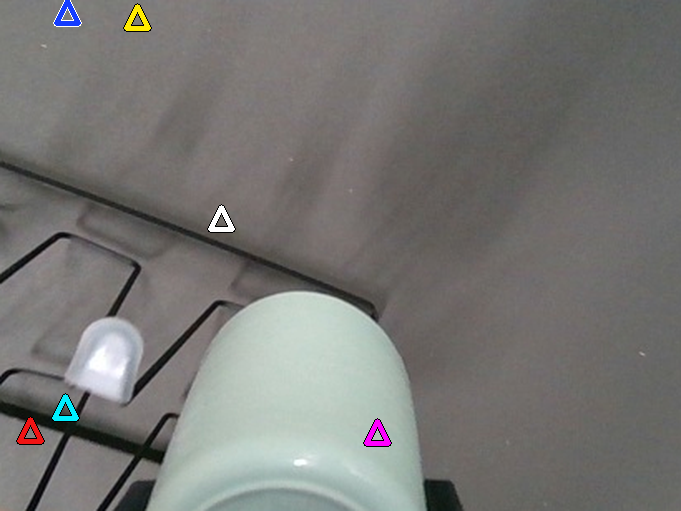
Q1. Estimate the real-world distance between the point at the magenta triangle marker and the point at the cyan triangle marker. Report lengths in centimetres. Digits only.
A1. 27.1

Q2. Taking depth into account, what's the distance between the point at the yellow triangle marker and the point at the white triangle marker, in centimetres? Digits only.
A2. 10.5

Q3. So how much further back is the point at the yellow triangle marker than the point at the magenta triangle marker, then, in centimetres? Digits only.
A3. 17.9

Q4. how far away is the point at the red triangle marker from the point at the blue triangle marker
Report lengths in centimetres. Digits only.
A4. 22.3

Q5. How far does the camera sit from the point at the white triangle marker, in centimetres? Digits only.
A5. 33.9

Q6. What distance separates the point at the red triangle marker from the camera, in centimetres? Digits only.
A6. 35.0

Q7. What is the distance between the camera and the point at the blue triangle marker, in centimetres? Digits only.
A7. 31.0

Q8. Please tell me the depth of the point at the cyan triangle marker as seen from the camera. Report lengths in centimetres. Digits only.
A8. 34.8

